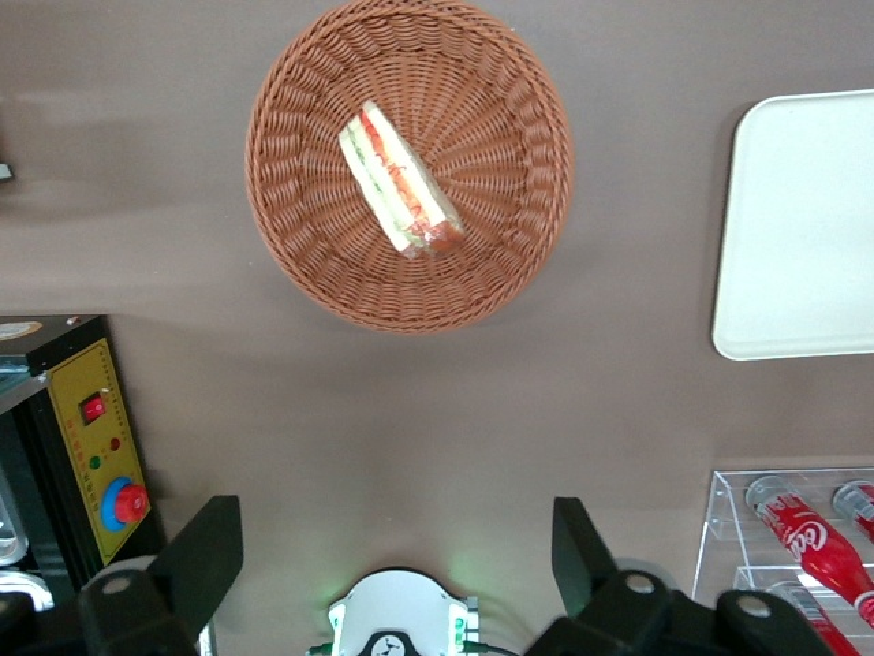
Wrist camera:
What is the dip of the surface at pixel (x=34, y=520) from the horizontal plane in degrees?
5

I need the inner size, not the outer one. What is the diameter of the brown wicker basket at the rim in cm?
27.3

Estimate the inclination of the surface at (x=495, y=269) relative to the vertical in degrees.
34

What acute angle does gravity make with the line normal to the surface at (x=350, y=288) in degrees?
58

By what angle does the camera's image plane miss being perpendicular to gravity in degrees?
20

